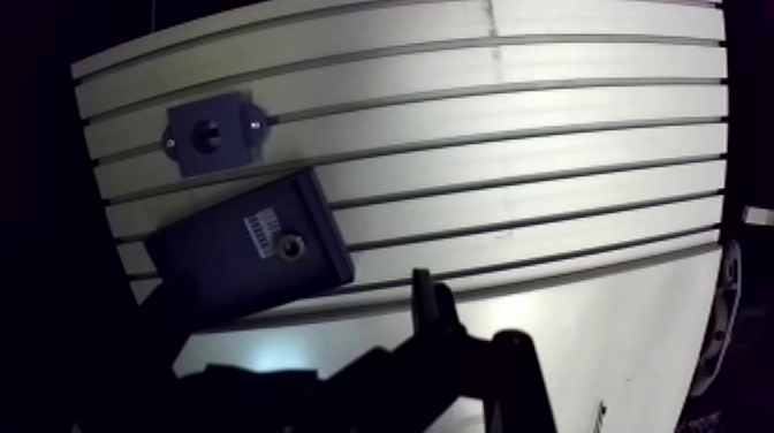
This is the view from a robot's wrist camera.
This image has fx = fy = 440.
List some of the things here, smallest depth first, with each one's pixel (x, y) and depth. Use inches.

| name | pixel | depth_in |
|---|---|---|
| purple mounting bracket | [222, 131] | 16.1 |
| metal nut | [290, 247] | 18.5 |

